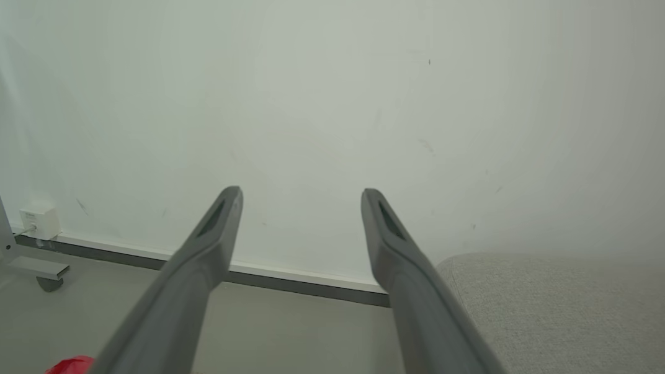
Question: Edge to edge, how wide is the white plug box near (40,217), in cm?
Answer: I'd estimate 9.8 cm.

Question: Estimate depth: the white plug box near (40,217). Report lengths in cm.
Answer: It's roughly 84.8 cm from the lens.

